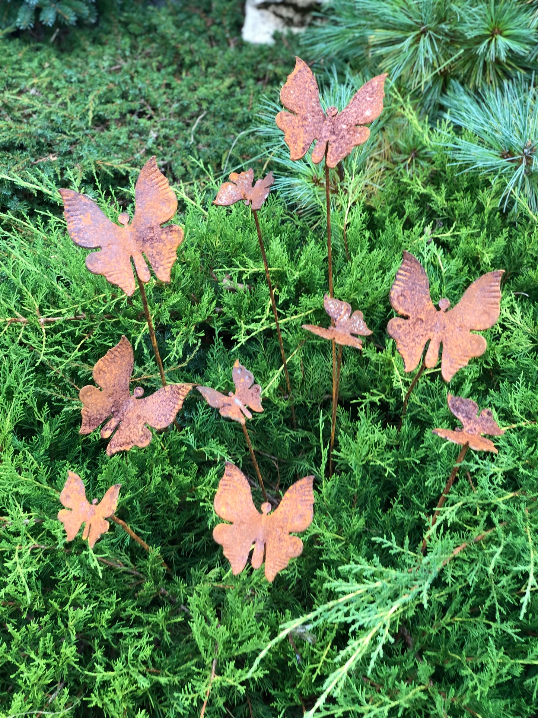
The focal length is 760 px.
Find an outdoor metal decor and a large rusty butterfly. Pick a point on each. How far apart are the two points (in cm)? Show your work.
Outdoor metal decor: pixel (256, 203), depth ~ 76.7 cm
Large rusty butterfly: pixel (127, 233), depth ~ 71.9 cm
Difference in the image plane ~ 12.7 cm
Depth difference = 76.7 - 71.9 = 4.8 cm
Straight-line distance = sqrt(difference in the image plane**2 + depth difference**2) = sqrt(12.7**2 + 4.8**2) = 13.6 cm
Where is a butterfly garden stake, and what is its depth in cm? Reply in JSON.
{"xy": [327, 138], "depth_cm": 73.4}
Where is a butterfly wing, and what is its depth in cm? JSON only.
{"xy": [151, 221], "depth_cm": 72.4}
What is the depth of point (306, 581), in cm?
83.6
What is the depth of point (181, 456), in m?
0.88
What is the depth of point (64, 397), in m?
0.91
